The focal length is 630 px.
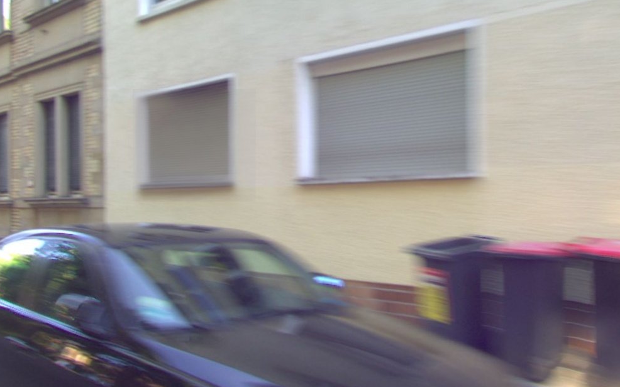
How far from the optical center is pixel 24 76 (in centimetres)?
1331

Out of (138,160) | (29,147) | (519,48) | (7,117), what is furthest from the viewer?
(7,117)

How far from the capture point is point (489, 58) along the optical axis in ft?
19.8

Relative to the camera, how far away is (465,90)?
20.8 ft

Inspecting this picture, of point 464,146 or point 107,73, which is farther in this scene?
point 107,73

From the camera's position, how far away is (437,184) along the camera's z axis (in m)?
6.42

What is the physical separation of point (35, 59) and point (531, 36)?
414 inches

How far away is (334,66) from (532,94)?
2610 mm

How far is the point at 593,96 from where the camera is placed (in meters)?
5.34

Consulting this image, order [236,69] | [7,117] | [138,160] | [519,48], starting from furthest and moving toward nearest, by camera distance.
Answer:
[7,117] → [138,160] → [236,69] → [519,48]

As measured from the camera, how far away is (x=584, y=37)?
5403 millimetres

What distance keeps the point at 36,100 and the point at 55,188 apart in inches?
77.2

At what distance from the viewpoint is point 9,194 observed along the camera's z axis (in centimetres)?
1396

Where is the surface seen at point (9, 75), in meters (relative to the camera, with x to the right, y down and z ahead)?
(-6.54, -2.51, 13.87)

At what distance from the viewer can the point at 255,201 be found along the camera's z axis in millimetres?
8275

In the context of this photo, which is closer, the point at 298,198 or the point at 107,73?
the point at 298,198

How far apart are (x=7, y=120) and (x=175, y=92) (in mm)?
6662

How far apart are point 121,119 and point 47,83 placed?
9.74ft

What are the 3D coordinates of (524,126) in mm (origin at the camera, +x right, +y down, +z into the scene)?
(1994, -603, 5773)

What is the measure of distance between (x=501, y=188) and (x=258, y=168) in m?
3.44

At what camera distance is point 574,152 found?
18.0 feet

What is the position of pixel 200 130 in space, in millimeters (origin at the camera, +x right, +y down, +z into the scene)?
(-1684, -946, 9701)

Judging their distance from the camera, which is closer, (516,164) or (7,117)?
(516,164)
